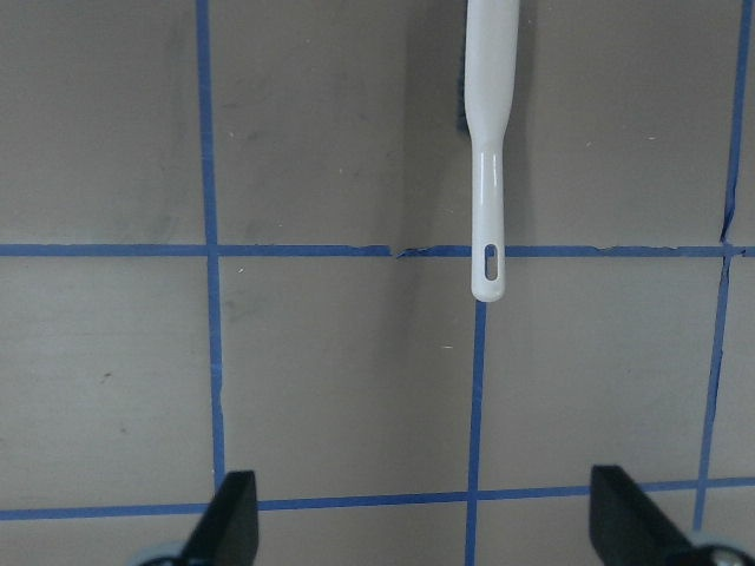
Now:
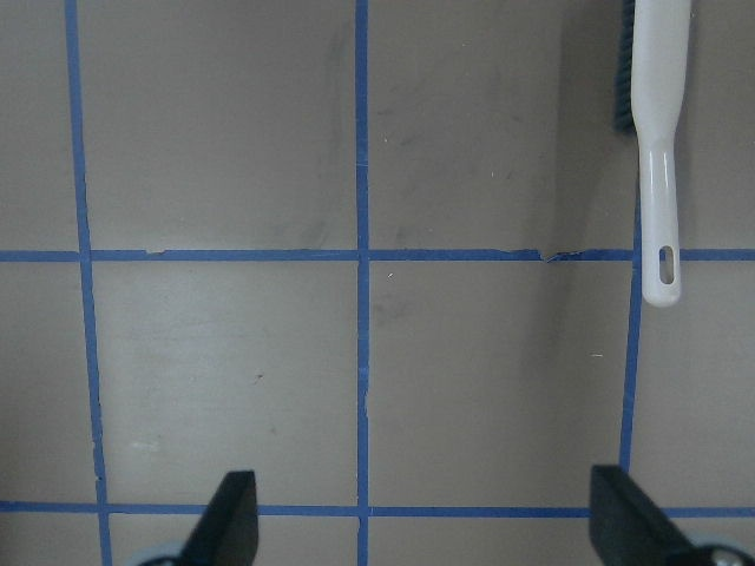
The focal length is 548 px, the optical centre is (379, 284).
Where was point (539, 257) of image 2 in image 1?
[389, 253]
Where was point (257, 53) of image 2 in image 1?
[92, 40]
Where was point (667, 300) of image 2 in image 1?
[491, 295]
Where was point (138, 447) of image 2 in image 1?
out of view
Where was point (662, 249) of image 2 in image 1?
[488, 246]
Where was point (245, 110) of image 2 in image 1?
[81, 99]
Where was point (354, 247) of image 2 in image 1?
[202, 242]
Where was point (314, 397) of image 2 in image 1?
[165, 395]
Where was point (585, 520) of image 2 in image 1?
[439, 505]
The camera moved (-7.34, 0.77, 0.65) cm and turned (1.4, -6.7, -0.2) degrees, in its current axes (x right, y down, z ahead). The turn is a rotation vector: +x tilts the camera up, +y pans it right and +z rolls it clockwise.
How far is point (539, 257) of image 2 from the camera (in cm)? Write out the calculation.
Match in image 1: (389, 253)
Lens distortion: small
Corrected for the turn = (389, 253) rotated by (-1.4, 6.7, 0.2) degrees = (454, 266)
Shift in x = 454 - 539 = -85 px
Pixels from centre = 454 - 379 = 75 px
Depth = (focal length * move right - pixels from centre * move ahead) / shift = (548 * (-7.34) - 75 * 0.65) / (-85) = (-4022.32 - 48.75) / (-85) = -4071.07 / (-85) = 47.9 cm
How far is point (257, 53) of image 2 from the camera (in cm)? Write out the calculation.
Match in image 1: (92, 40)
Lens distortion: small
Corrected for the turn = (92, 40) rotated by (-1.4, 6.7, 0.2) degrees = (172, 67)
Shift in x = 172 - 257 = -85 px
Pixels from centre = 172 - 379 = -207 px
Depth = (focal length * move right - pixels from centre * move ahead) / shift = (548 * (-7.34) - (-207) * 0.65) / (-85) = (-4022.32 - (-134.55)) / (-85) = -3887.77 / (-85) = 45.7 cm
